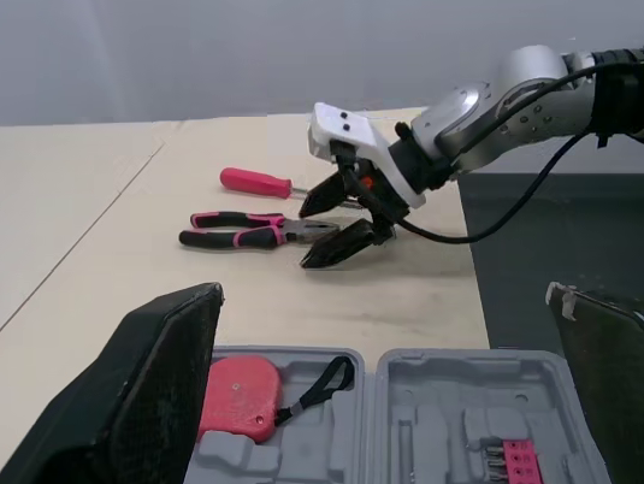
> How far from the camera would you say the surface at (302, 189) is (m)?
0.539 meters
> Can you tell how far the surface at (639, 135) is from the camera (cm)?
32.7 centimeters
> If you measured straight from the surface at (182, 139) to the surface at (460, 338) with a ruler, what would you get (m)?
0.513 meters
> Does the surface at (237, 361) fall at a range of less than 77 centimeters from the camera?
yes
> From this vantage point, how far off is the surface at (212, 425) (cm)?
27.7 centimeters
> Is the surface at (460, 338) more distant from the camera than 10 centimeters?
yes
